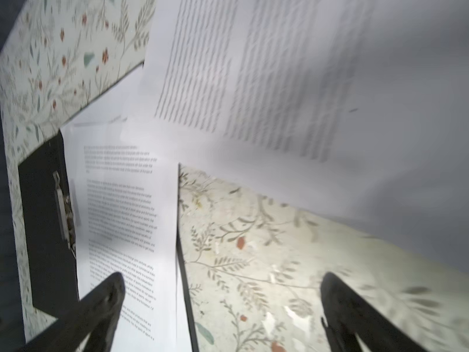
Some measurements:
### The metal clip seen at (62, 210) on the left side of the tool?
Yep

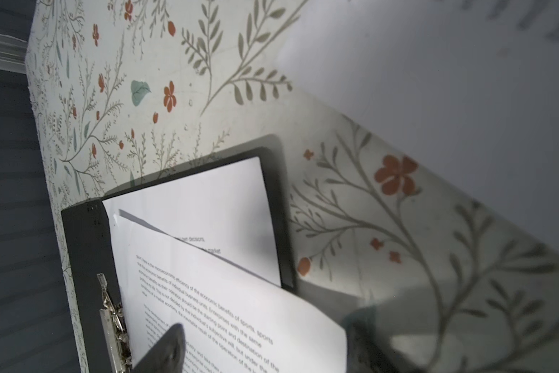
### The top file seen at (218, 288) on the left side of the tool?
Yep

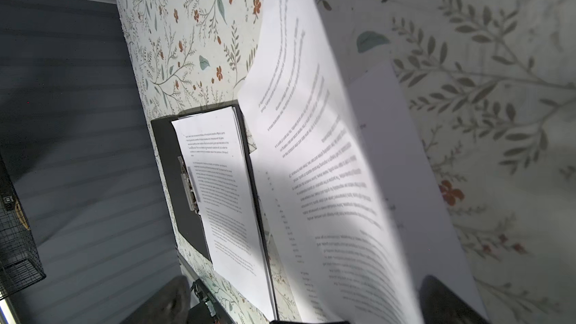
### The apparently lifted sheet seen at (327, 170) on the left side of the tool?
Nope

